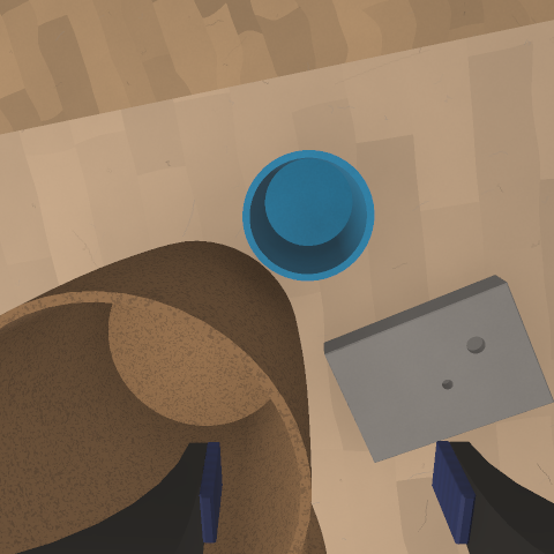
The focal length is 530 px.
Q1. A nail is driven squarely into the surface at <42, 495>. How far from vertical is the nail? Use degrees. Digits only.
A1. 88

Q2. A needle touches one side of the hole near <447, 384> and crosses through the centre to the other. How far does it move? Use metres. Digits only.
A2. 0.004

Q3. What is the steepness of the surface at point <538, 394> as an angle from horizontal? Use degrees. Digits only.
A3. 0

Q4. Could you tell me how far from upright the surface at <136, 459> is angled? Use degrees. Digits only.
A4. 4

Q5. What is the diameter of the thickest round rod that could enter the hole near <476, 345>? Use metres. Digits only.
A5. 0.007

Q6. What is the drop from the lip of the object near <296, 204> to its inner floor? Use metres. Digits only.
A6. 0.048

